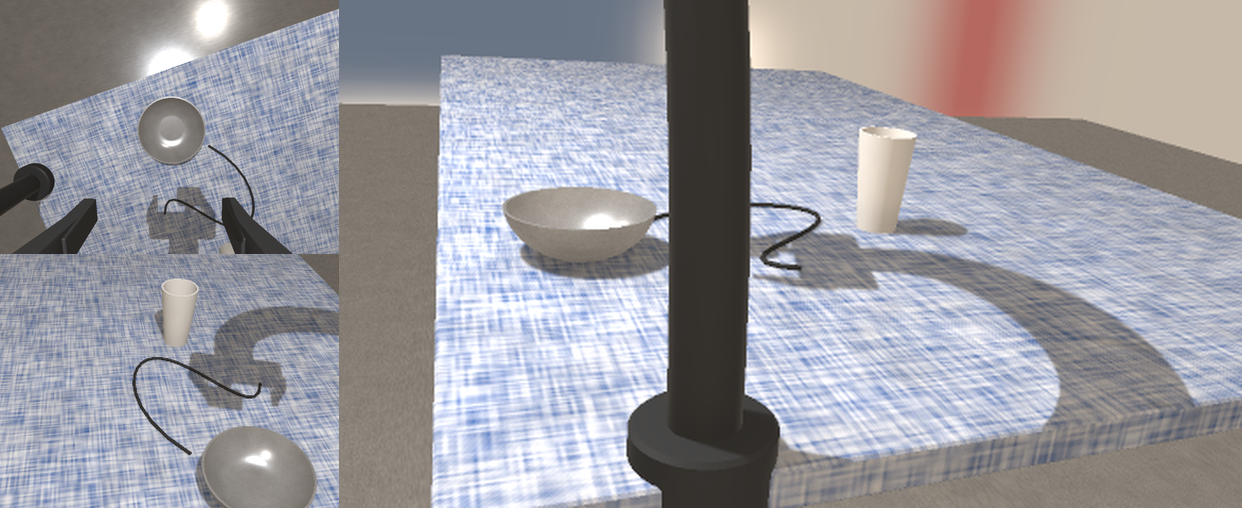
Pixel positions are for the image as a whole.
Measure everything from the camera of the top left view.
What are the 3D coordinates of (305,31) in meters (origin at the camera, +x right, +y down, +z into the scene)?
(0.289, -0.203, 0.404)

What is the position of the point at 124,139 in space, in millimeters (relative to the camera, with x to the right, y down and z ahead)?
(-106, 30, 449)

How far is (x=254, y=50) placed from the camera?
0.413 m

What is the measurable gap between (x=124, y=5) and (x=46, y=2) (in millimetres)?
433

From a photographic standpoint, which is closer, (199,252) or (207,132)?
(207,132)

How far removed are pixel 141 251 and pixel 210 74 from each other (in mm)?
473

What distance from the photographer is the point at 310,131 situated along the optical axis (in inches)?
17.02

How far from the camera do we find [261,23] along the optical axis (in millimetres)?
1027

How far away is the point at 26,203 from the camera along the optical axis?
1217mm

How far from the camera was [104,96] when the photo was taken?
0.437 metres

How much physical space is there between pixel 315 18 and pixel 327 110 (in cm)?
20.0

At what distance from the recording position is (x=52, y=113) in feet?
1.464

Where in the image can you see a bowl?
[171, 130]

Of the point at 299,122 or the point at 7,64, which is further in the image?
the point at 7,64

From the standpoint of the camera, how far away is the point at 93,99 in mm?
439

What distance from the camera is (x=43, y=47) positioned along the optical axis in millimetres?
1082

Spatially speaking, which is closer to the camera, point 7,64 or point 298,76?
point 298,76

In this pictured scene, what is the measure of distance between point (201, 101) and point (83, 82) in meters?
0.904
